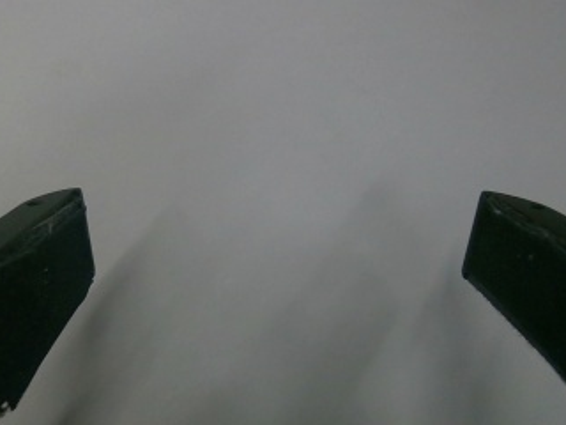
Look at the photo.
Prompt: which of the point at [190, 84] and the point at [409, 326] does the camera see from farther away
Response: The point at [190, 84].

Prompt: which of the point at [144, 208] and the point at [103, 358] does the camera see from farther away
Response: The point at [144, 208].

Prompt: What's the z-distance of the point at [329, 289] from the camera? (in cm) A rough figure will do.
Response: 12 cm.

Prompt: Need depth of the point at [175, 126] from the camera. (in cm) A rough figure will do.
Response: 14 cm.

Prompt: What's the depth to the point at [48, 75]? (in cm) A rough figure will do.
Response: 14 cm.

